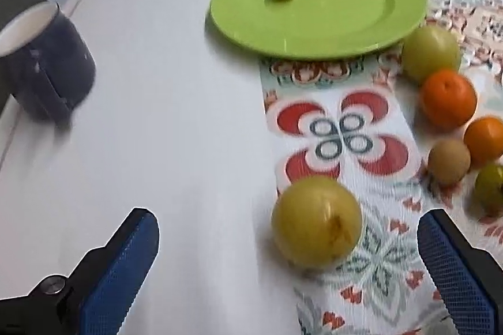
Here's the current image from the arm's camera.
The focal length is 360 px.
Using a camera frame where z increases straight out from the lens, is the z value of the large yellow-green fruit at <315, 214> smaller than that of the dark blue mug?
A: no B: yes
B
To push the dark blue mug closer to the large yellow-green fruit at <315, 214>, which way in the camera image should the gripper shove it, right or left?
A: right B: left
A
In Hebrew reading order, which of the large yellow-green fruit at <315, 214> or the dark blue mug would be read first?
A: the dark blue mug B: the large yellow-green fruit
B
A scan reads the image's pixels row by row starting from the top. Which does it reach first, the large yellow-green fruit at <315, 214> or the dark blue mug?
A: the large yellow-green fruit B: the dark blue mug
B
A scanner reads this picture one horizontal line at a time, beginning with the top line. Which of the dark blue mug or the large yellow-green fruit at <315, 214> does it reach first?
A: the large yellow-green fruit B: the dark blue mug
B
